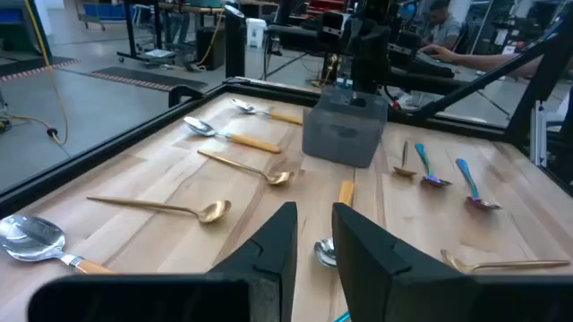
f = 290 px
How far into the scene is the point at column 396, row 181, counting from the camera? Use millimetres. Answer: Looks like 467 mm.
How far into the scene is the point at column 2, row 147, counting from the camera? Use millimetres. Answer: Looks like 1961 mm.
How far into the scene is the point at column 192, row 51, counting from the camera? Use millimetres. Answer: Looks like 4529 mm.
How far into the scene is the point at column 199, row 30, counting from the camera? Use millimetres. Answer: Looks like 4152 mm.
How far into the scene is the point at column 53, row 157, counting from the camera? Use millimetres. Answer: Looks like 1928 mm.
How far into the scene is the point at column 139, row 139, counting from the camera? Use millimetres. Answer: Looks like 486 mm.
